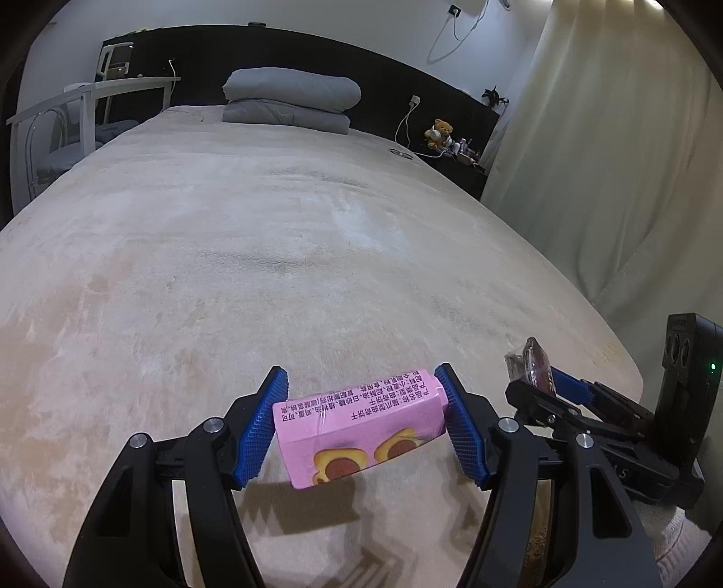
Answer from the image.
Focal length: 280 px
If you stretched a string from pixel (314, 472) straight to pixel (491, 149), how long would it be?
244.3 cm.
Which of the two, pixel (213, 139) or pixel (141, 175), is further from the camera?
Pixel (213, 139).
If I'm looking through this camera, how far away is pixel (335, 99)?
110.5 cm.
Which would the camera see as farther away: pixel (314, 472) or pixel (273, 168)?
Pixel (273, 168).
